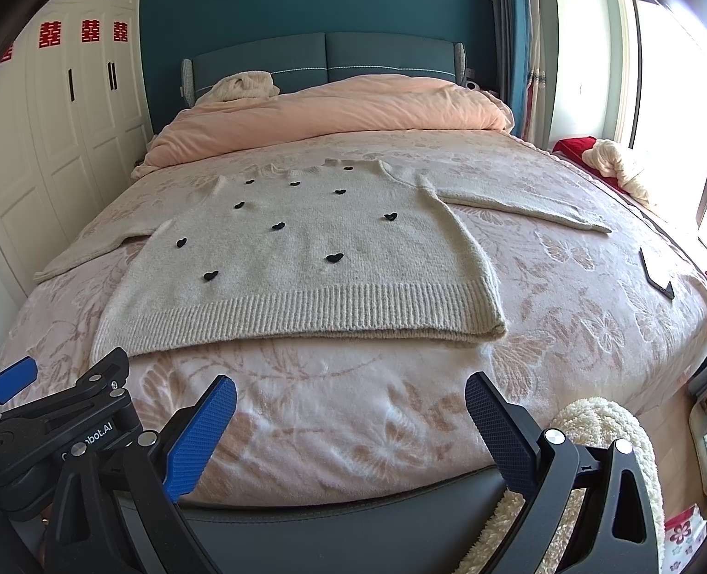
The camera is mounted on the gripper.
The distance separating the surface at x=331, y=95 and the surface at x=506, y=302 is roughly 114.8 centimetres.
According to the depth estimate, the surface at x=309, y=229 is 38.4 centimetres from the camera.
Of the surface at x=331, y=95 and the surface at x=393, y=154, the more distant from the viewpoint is the surface at x=331, y=95.
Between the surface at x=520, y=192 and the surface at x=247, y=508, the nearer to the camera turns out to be the surface at x=247, y=508.
